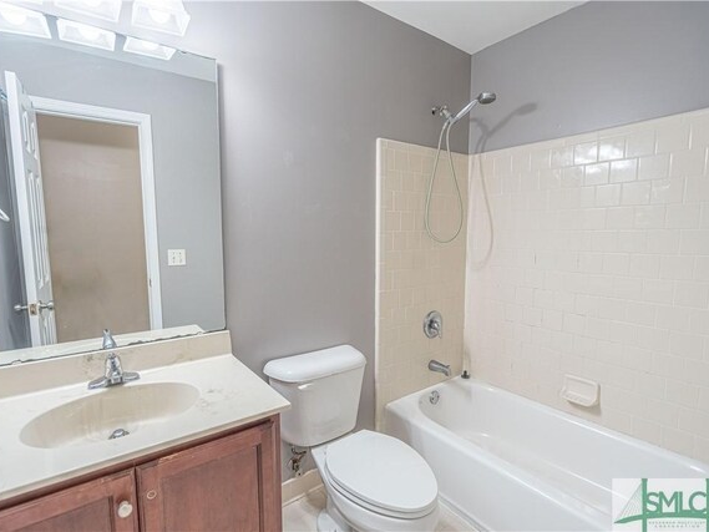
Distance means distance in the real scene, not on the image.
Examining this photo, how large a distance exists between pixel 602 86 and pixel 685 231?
780 millimetres

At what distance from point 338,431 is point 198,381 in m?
0.75

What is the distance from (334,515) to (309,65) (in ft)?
6.69

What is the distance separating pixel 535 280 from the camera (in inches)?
82.5

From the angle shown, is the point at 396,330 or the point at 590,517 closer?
the point at 590,517

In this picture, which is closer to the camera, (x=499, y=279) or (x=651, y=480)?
(x=651, y=480)

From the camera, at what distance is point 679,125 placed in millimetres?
1593

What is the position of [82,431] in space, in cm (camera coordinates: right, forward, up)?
(-84, 109, -51)

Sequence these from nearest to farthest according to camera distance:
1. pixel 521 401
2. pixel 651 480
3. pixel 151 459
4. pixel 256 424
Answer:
pixel 151 459
pixel 256 424
pixel 651 480
pixel 521 401

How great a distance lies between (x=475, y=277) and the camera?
7.84 ft

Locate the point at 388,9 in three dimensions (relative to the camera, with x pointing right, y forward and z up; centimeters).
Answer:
(17, 184, 129)

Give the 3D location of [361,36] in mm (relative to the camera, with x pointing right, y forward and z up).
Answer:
(34, 1803, 1132)

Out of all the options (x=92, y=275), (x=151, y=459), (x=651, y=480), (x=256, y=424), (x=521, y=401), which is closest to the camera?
(x=151, y=459)

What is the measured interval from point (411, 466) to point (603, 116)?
1.84 meters

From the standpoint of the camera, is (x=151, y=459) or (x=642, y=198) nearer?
(x=151, y=459)

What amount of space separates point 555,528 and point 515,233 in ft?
4.66

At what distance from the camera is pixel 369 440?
1.61 meters

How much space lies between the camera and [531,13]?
75.4 inches

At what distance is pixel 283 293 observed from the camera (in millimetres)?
1652

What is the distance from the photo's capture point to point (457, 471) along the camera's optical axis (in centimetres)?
170

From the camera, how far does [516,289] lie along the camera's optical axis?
2184 mm

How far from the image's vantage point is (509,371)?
224cm

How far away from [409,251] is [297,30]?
1203 mm
